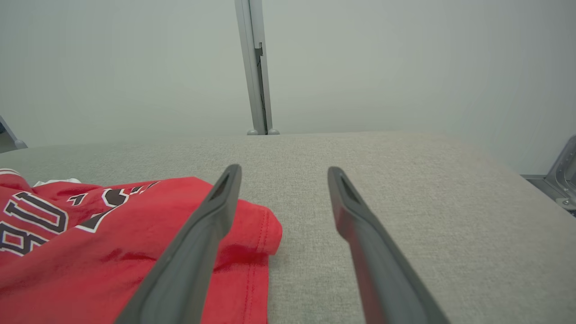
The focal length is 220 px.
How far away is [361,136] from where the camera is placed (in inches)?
16.16

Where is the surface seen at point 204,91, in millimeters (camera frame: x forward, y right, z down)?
(669, -252, -208)

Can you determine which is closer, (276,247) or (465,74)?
(276,247)

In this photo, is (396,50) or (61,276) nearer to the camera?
(61,276)

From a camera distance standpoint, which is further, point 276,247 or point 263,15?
point 263,15

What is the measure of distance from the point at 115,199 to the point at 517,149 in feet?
3.456

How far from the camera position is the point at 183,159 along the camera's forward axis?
0.352 meters

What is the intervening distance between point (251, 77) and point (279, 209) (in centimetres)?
50.4

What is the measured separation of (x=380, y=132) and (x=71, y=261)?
45.3 cm

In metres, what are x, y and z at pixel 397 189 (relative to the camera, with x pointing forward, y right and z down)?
(0.270, 0.136, 0.037)

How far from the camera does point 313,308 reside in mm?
164

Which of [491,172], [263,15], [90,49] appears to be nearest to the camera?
[491,172]

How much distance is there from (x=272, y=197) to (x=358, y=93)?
0.501m

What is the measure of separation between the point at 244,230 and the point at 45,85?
3.207ft

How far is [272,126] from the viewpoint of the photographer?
719 mm

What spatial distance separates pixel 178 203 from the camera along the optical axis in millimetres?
177

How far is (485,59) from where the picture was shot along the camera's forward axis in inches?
22.25

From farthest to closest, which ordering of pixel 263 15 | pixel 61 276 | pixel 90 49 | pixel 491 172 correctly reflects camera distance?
pixel 90 49
pixel 263 15
pixel 491 172
pixel 61 276

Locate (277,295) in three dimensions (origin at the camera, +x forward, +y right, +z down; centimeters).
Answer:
(17.2, -0.7, 10.8)

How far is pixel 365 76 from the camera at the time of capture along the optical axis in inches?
24.16

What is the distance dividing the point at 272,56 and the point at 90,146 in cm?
47.7

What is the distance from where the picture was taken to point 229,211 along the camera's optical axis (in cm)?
8.4

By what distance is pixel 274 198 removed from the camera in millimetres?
261
